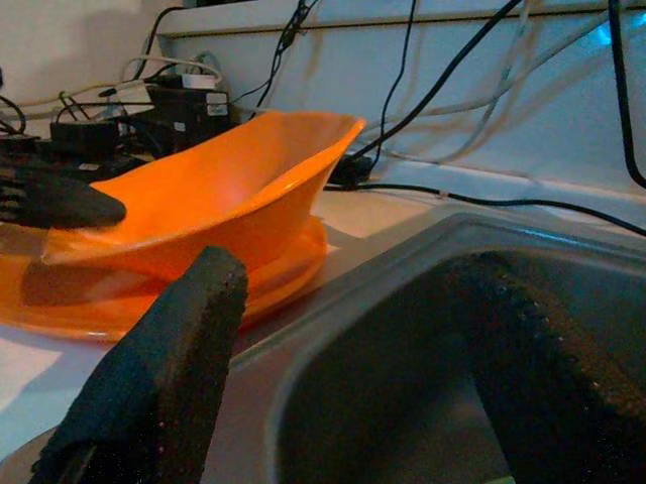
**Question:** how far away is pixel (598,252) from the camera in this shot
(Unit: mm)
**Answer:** 359 millimetres

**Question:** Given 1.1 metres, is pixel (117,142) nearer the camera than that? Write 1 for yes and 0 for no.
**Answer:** 1

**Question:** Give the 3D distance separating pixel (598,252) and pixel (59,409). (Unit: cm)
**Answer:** 40.8 centimetres

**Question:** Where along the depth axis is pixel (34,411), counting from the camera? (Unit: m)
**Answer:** 0.163 metres

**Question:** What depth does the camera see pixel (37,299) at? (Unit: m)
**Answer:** 0.223 metres

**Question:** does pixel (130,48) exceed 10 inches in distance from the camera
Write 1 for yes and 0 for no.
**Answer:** 1

